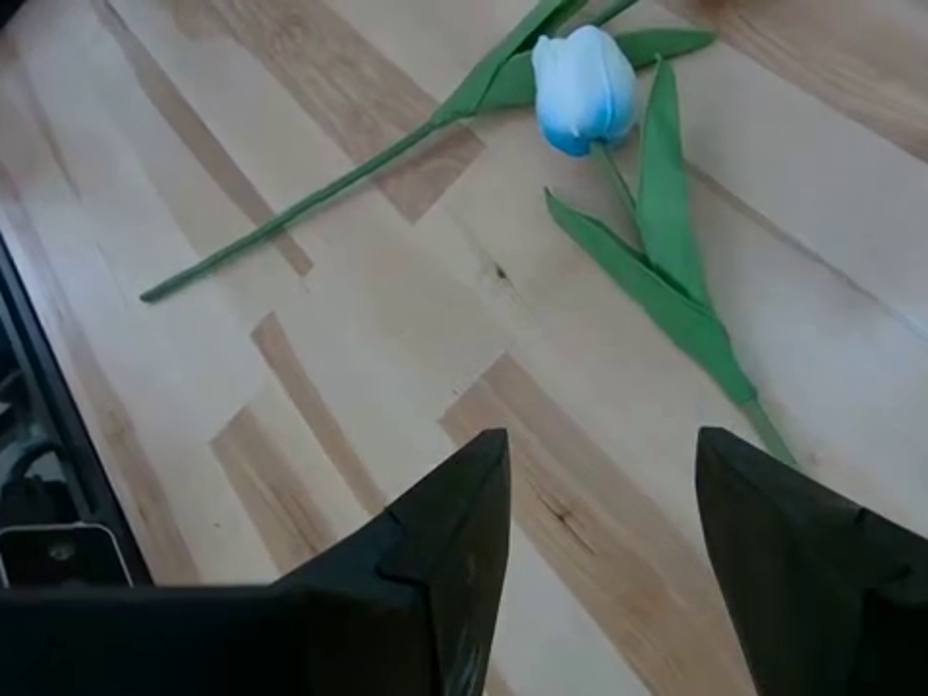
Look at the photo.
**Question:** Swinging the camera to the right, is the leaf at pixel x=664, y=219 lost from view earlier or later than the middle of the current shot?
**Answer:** later

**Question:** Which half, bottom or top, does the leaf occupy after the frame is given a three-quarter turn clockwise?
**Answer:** top

